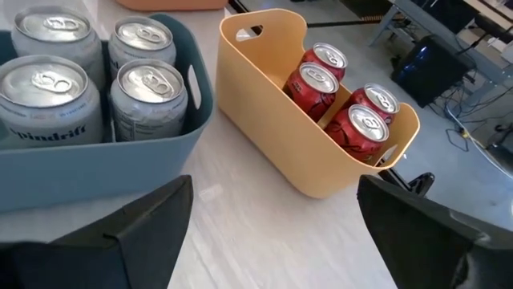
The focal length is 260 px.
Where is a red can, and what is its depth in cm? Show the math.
Position in the image: (357, 128)
Edges: (338, 111), (380, 149)
Size in the image = √((380 - 338)² + (149 - 111)²) = 57 px
Actual size ≈ 6.4 cm
Depth = focal length × actual size / size in the image = 260 × 6.4 / 57 = 29.2 cm
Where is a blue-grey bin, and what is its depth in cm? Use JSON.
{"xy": [50, 176], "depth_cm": 18.5}
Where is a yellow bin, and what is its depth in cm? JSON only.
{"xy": [323, 171], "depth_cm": 30.8}
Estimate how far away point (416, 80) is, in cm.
264.1
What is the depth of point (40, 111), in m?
0.17
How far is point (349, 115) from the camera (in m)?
0.30
